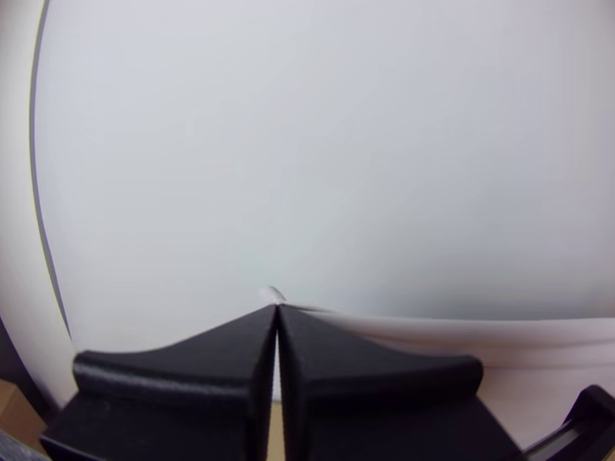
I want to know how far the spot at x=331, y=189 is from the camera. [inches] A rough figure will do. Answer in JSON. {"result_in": 9}
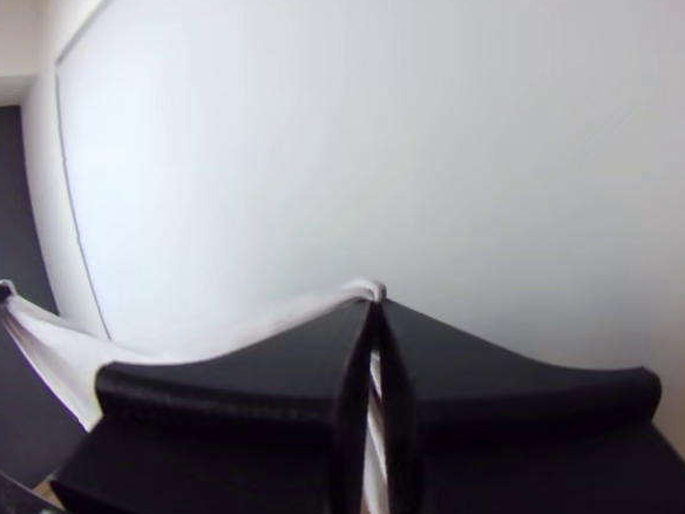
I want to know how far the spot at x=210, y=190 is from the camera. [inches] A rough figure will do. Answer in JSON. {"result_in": 25}
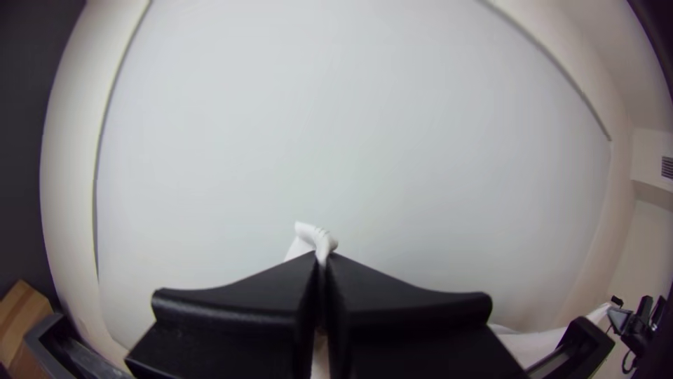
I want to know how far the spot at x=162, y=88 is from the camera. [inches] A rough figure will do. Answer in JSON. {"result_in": 17}
